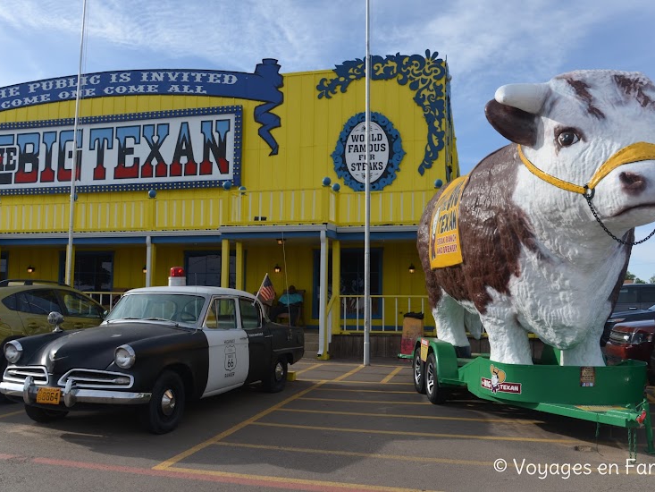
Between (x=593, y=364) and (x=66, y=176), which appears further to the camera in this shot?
(x=66, y=176)

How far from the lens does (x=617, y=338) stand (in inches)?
355

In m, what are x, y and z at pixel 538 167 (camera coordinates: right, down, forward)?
(1.87, -0.69, 4.94)

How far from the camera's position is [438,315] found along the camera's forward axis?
26.4ft

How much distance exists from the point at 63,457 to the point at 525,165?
4.88 m

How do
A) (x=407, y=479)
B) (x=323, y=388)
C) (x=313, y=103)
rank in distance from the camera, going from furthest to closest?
(x=313, y=103) > (x=323, y=388) > (x=407, y=479)

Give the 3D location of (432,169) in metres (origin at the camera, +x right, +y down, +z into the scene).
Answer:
(2.78, -2.03, 14.85)

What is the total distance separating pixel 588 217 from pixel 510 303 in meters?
1.26

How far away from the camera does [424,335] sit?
41.9 feet

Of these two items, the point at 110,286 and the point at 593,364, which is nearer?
the point at 593,364

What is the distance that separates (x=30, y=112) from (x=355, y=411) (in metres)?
15.9

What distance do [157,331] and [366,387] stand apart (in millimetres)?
3922

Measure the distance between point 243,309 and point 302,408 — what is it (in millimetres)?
1511

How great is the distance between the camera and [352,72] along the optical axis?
612 inches

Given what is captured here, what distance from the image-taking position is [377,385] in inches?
355

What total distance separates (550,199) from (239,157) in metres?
12.2

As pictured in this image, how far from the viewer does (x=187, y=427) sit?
6.00 metres

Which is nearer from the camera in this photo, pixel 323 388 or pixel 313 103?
pixel 323 388

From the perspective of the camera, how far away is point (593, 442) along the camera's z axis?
5.58 m

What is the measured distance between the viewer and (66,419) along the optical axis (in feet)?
20.5

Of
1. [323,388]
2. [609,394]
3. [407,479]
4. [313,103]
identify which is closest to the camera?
[407,479]

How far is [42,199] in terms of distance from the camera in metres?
17.4

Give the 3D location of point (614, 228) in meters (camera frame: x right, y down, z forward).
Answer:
(2.35, -0.14, 4.57)
